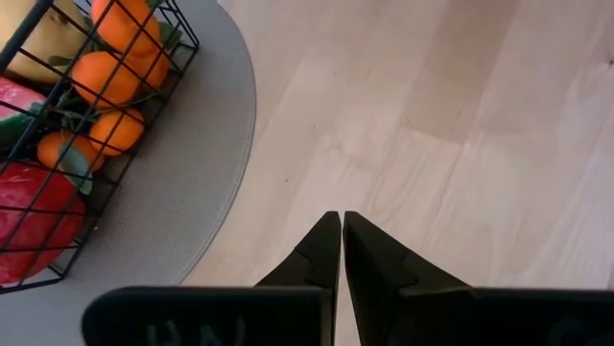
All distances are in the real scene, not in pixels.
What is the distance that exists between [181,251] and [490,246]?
8.53 inches

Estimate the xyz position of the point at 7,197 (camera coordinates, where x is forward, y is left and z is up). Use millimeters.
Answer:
(206, 203, -14)

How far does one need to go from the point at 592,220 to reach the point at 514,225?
0.135 feet

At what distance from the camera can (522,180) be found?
0.642 feet

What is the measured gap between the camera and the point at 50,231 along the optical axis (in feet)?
0.746

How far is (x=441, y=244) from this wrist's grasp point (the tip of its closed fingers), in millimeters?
117

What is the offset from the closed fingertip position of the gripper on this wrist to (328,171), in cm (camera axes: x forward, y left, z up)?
(12.0, -0.4, 2.3)

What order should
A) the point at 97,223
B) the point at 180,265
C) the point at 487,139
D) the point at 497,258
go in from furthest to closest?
the point at 97,223, the point at 180,265, the point at 487,139, the point at 497,258

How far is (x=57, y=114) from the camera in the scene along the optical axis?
24.8 centimetres

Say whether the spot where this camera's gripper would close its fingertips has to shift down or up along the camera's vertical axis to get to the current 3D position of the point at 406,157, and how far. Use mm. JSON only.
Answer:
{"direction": "up", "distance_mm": 33}

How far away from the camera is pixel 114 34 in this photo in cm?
22.3

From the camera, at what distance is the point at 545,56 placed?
214mm

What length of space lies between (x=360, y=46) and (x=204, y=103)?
14.2cm

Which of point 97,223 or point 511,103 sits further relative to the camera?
point 97,223

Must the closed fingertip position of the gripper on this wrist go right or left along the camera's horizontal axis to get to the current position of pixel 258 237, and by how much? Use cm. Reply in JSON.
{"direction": "left", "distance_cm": 4.8}

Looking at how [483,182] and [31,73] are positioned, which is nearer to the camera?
[483,182]

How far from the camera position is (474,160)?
20.6 cm

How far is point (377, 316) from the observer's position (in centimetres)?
6.8

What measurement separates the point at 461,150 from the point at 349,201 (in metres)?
0.083

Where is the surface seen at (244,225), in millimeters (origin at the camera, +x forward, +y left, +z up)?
(233, 49, -36)

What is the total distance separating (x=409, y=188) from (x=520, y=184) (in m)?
0.068

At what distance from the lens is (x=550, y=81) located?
0.683ft

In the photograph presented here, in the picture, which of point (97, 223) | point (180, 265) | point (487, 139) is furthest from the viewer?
point (97, 223)

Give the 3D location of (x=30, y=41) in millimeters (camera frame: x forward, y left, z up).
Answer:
(213, 194, 93)

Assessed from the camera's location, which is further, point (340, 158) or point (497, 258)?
point (340, 158)

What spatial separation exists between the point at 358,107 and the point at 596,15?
6.80 inches

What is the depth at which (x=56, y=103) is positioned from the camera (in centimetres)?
23.3
